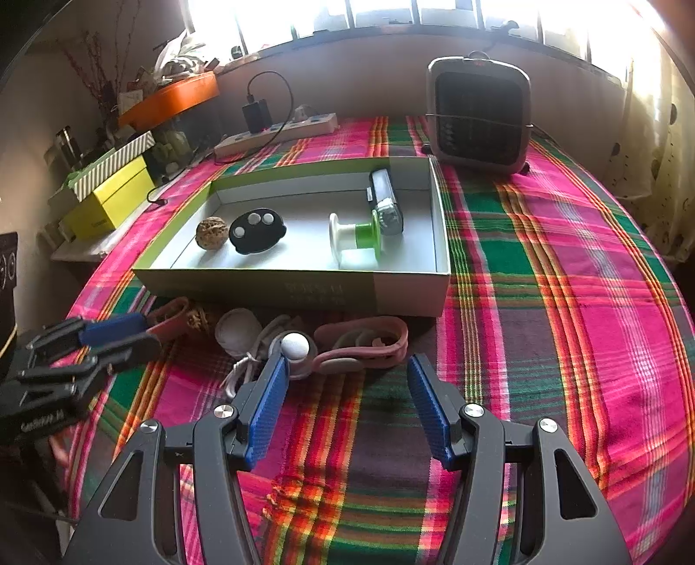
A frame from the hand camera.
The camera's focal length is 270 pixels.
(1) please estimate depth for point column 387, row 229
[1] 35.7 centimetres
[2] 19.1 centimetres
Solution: 2
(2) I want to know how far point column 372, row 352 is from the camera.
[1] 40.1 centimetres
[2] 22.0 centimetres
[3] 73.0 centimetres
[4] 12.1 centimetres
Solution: 4
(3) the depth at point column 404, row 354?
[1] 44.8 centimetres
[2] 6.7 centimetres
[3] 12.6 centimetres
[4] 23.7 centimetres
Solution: 3
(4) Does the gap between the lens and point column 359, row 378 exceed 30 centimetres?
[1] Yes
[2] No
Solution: 2
